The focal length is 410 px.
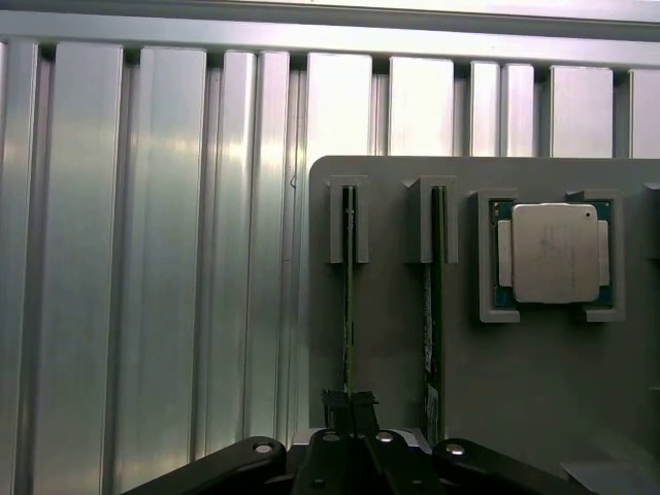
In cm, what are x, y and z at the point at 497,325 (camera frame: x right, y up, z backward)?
(7.7, -3.3, -18.4)

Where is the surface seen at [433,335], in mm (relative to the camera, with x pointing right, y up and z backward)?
(43, -34, -168)

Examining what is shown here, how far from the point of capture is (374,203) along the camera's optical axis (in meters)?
0.186

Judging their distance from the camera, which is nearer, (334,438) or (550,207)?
(334,438)

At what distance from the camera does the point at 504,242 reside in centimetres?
17.4

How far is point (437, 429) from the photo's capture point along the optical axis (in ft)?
0.530

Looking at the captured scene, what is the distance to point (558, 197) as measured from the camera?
18.8cm

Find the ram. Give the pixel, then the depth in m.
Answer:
[348, 298], 0.167 m

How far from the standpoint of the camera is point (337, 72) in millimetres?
194

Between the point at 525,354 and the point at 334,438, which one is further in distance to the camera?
the point at 525,354

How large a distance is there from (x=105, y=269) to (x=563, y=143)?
22.6cm

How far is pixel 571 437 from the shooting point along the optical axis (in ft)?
0.606

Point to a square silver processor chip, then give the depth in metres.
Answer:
[556,254], 0.173 metres

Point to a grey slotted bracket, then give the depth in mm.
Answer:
(348,222), 166 mm

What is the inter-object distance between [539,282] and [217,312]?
14.4cm

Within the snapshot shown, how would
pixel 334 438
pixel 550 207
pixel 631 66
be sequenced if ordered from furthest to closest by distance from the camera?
pixel 631 66, pixel 550 207, pixel 334 438

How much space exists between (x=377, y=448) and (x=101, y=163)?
0.570ft

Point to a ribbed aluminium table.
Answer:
(155, 268)

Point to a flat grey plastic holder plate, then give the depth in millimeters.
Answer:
(393, 341), 182 millimeters

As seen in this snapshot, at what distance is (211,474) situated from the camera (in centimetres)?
8.8

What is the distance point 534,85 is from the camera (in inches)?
7.92

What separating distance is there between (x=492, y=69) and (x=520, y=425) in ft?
0.556
